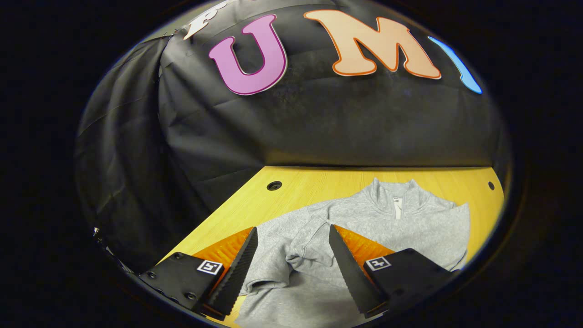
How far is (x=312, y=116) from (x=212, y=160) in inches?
17.77

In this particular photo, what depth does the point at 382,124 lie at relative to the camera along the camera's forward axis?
32.8cm

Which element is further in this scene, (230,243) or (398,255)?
(230,243)

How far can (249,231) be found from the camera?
131mm

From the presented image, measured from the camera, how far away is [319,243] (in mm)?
235

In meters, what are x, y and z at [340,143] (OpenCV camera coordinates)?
(0.146, -0.084, 0.412)

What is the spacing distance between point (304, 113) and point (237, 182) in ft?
1.45

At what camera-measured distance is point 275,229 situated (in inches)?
12.50

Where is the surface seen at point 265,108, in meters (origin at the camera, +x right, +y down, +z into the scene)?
(-0.084, -0.215, 0.427)

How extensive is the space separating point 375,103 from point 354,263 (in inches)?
15.71

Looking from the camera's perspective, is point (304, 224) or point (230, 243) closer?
point (230, 243)

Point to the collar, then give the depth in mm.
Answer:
(396, 191), 302 mm

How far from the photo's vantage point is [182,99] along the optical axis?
0.40 metres

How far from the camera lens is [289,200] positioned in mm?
415

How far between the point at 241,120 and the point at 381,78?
0.46 meters

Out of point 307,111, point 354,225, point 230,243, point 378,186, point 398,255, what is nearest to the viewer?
point 398,255

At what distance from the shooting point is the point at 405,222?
0.714 feet

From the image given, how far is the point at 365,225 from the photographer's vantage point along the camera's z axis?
26.2 cm
